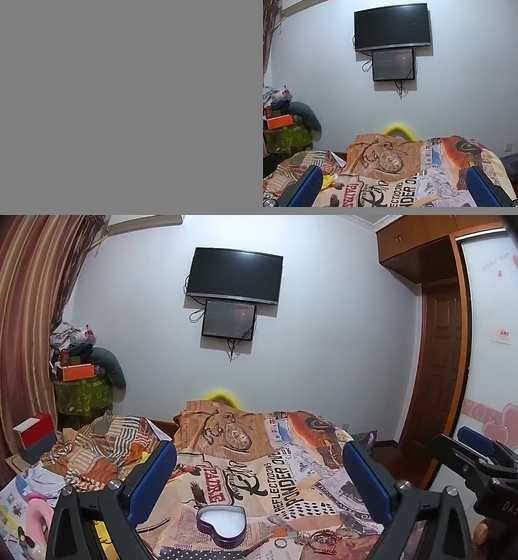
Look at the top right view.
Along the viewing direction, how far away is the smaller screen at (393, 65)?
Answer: roughly 1.56 m
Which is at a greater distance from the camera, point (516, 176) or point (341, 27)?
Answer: point (341, 27)
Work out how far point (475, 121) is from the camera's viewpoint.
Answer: roughly 1.54 m
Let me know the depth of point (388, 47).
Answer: roughly 1.57 m
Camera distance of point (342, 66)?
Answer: roughly 1.75 m
